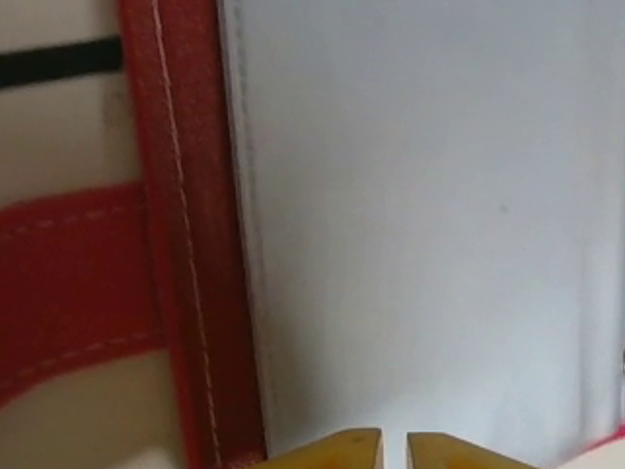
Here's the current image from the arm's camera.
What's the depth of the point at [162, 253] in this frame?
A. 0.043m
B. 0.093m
B. 0.093m

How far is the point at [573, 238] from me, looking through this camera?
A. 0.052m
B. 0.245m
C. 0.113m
C. 0.113m

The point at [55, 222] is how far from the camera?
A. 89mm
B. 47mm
A. 89mm

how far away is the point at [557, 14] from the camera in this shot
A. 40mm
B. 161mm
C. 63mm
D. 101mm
D. 101mm

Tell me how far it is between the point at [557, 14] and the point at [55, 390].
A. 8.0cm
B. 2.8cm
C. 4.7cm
A. 8.0cm

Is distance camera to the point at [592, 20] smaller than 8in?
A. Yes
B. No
A. Yes

